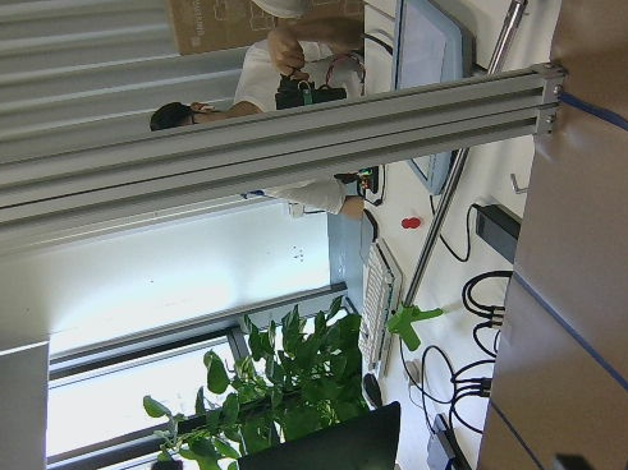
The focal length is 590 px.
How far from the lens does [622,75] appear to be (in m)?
0.515

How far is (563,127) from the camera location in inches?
23.57

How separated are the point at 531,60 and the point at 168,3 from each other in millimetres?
2342

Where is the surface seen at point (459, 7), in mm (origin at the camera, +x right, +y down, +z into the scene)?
(211, -330, 871)

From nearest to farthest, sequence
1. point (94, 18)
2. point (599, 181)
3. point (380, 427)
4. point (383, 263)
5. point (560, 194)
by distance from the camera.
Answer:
point (599, 181) → point (560, 194) → point (380, 427) → point (383, 263) → point (94, 18)

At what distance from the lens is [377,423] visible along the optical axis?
3.581ft

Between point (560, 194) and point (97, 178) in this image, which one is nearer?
point (97, 178)

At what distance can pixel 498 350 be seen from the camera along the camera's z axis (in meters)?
0.827

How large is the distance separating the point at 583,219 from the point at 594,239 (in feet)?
0.076

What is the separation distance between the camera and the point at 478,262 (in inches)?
38.00

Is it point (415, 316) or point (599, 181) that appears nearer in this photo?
point (599, 181)

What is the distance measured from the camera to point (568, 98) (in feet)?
1.893

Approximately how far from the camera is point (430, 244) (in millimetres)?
971

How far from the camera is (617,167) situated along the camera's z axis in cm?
54.3

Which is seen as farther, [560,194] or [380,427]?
[380,427]

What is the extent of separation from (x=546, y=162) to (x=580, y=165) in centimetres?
5.2

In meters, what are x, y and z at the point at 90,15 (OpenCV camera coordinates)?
(-1.140, -1.117, 3.078)

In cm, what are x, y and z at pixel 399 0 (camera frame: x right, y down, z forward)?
(13.8, -37.8, 97.0)

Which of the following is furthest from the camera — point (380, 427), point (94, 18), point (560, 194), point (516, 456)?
point (94, 18)

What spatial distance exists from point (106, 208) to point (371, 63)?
853mm

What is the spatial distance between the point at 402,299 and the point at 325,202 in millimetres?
524

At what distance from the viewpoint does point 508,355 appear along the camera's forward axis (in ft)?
2.638

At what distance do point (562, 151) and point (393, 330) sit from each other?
1.917 ft
